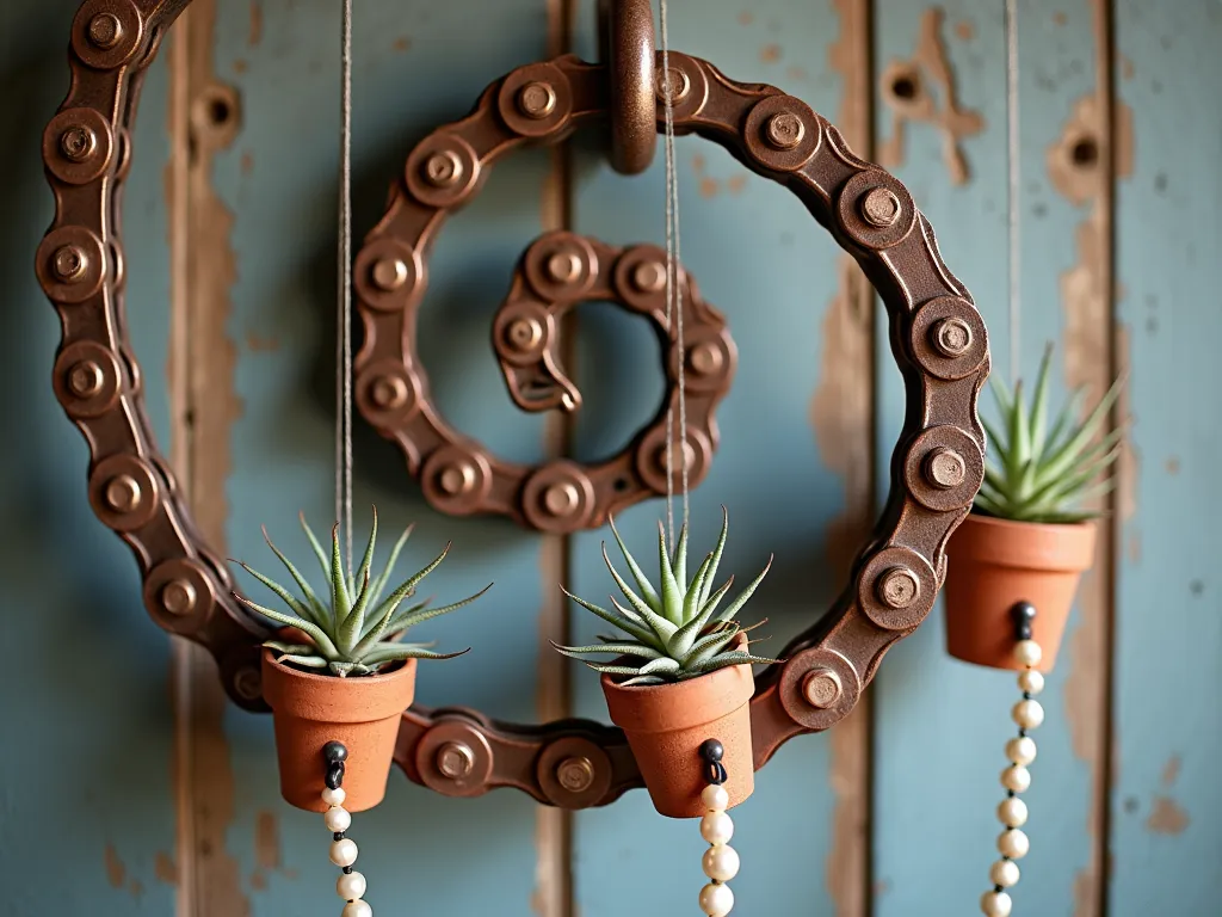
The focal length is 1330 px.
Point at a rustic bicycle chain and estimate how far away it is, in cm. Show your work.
Location: (532, 369)
Edge pixels: (360, 311), (716, 436)
Span in the image = sqrt((716 - 360)^2 + (436 - 311)^2) = 377 px
Actual span: about 8.1 cm
Depth = focal length * actual span / span in the image = 1330 * 8.1 / 377 = 28.6 cm
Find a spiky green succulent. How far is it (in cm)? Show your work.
Location: (351, 610)
Edge pixels: (234, 594), (482, 594)
Span in the image = 482 - 234 = 248 px
Actual span: about 4.8 cm
Depth = focal length * actual span / span in the image = 1330 * 4.8 / 248 = 25.7 cm
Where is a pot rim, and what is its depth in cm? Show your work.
Location: (337, 693)
Edge pixels: (263, 689), (413, 696)
Span in the image = sqrt((413 - 263)^2 + (696 - 689)^2) = 150 px
Actual span: about 2.9 cm
Depth = focal length * actual span / span in the image = 1330 * 2.9 / 150 = 25.7 cm
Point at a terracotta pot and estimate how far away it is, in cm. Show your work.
Location: (683, 734)
Edge pixels: (603, 689), (754, 771)
Span in the image = sqrt((754 - 603)^2 + (771 - 689)^2) = 172 px
Actual span: about 3.2 cm
Depth = focal length * actual span / span in the image = 1330 * 3.2 / 172 = 24.7 cm
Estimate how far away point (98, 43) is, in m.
0.27
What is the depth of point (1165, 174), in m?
0.31
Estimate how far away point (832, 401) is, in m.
0.30
